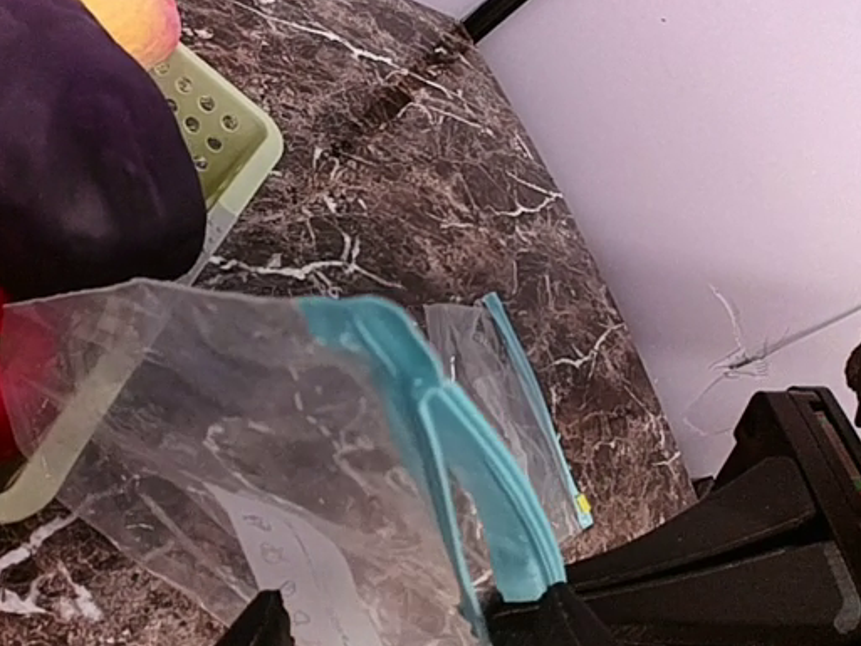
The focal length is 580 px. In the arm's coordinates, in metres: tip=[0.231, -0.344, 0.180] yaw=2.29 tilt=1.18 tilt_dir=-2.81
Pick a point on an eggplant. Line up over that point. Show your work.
Eggplant: at (67, 163)
Where the gripper would land: (142, 621)
Offset right in the image ≈ -0.081 m
Offset up in the image ≈ 0.095 m
Image right, in the arm's axes = (cos(yaw), sin(yaw)) = (cos(2.29), sin(2.29)) = (-0.659, 0.752)
Image up, in the arm's axes = (-sin(yaw), cos(yaw)) = (-0.752, -0.659)
Move = offset right * image right + offset up * image up = -0.081 * (-0.659, 0.752) + 0.095 * (-0.752, -0.659) = (-0.018, -0.124) m
Target = tip + move = (0.231, -0.344) + (-0.018, -0.124) = (0.213, -0.468) m
Distance to move = sqrt((-0.018)^2 + (-0.124)^2) = 0.125 m
Lined up before moving (within 0.02 m)? 0.125 >= 0.02, so no
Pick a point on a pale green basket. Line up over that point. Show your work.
Pale green basket: at (235, 143)
Where the gripper would land: (142, 621)
Offset right in the image ≈ -0.020 m, after correcting for the viewing angle (in raw pixels, the point is right of the landing spot)
Offset up in the image ≈ 0.206 m
Image right, in the arm's axes = (cos(yaw), sin(yaw)) = (cos(2.29), sin(2.29)) = (-0.659, 0.752)
Image up, in the arm's axes = (-sin(yaw), cos(yaw)) = (-0.752, -0.659)
Move = offset right * image right + offset up * image up = -0.020 * (-0.659, 0.752) + 0.206 * (-0.752, -0.659) = (-0.142, -0.151) m
Target = tip + move = (0.231, -0.344) + (-0.142, -0.151) = (0.089, -0.495) m
Distance to move = sqrt((-0.142)^2 + (-0.151)^2) = 0.207 m
Lined up before moving (within 0.02 m)? 0.207 >= 0.02, so no
